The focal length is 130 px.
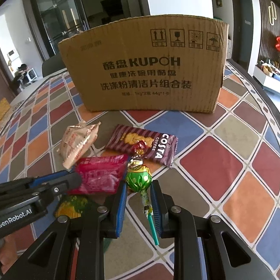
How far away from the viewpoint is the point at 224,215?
103 millimetres

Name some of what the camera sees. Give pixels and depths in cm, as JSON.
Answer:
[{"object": "cardboard box", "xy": [145, 71], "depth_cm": 16.1}]

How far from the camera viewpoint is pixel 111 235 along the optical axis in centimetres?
6.1

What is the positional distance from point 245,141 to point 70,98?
402mm

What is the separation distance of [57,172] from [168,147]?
0.474 feet

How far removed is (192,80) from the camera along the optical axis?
0.156 meters

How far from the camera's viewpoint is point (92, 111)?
9.75 inches

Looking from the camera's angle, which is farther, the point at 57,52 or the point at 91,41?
the point at 57,52

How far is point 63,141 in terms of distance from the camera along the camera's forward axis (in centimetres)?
15.2

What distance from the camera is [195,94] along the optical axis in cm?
17.3

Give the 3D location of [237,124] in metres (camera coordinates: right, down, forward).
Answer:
(0.161, -0.028, 0.176)

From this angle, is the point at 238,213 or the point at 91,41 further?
the point at 91,41

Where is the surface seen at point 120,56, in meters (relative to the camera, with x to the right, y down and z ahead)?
(-0.025, -0.109, 0.147)

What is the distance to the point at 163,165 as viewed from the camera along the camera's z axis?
0.154 m

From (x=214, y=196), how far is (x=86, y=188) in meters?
0.143

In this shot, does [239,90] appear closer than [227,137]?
No

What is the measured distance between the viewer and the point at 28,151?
0.708 feet

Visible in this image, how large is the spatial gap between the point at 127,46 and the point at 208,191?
0.194m
